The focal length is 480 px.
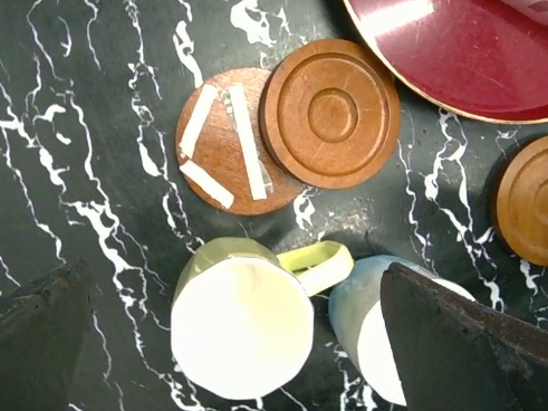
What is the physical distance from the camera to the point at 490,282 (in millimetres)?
418

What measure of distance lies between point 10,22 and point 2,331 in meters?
0.318

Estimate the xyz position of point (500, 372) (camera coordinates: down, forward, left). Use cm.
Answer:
(2.8, 8.3, -3.8)

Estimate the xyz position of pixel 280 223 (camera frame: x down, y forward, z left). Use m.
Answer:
(0.015, 0.383, -0.005)

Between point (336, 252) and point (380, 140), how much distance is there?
0.113 meters

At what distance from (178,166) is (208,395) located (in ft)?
0.619

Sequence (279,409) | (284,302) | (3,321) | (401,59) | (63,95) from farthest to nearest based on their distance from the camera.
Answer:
(279,409) → (401,59) → (63,95) → (284,302) → (3,321)

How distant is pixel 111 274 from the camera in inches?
14.44

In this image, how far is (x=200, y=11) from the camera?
0.353 meters

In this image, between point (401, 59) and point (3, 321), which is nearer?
point (3, 321)

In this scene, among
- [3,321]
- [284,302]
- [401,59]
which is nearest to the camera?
[3,321]

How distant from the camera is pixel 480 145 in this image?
0.402 m

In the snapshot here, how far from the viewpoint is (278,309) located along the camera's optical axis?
0.273 metres

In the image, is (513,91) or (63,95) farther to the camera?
(513,91)

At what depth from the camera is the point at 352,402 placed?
413 mm

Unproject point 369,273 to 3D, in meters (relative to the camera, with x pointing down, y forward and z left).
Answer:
(0.048, 0.348, -0.068)

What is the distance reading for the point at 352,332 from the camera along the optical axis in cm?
32.2

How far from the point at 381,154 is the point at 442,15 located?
0.119 metres

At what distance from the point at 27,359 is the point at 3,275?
296 millimetres

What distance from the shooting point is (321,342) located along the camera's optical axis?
402mm

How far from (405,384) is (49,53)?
1.079 feet

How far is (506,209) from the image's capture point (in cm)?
40.1
